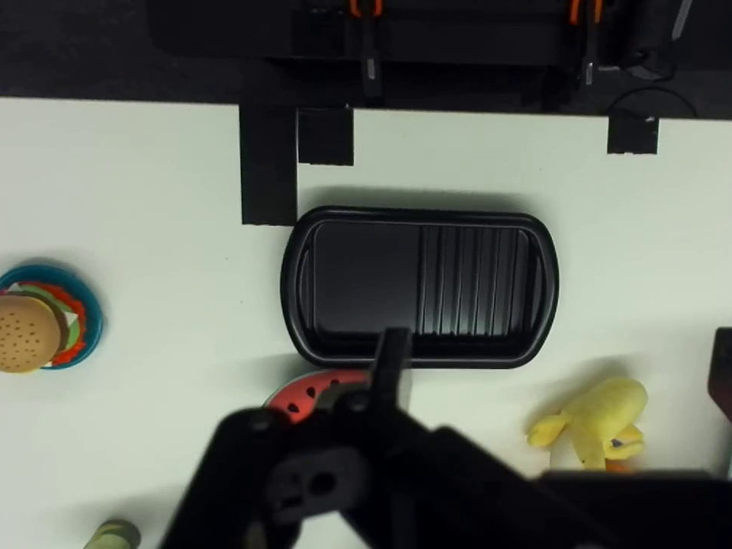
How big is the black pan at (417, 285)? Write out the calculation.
Actual size ≈ 26.4 cm
Opposite edges: (280, 286), (559, 289)
Size in the image = √((559 - 280)² + (289 - 286)²) = 279 px
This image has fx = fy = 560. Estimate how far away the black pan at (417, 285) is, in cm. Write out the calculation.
Depth = focal length × actual size / size in the image = 560 × 26.4 / 279 = 53.0 cm
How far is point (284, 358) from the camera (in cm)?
55.4
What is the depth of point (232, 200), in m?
0.520
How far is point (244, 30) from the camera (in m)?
0.506
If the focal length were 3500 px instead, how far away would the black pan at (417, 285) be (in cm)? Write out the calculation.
Depth = focal length × actual size / size in the image = 3500 × 26.4 / 279 = 331.2 cm
